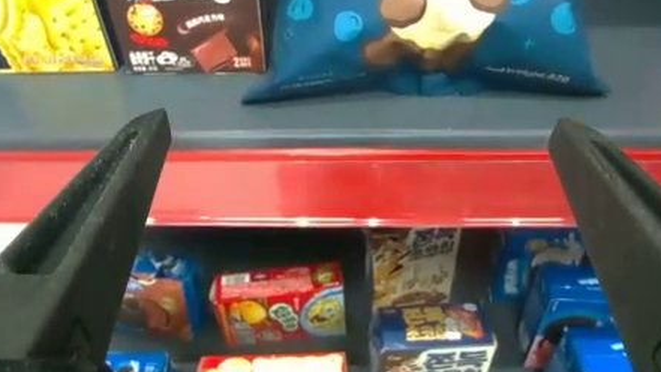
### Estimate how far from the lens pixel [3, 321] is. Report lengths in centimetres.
It's about 7.0cm away.

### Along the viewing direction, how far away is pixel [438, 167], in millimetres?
The depth is 251mm.

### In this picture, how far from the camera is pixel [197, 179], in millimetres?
Looks like 257mm.

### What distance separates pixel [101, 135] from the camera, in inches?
About 10.2in from the camera.

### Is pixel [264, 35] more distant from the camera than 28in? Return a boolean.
false

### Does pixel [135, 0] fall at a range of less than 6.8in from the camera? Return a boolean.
false

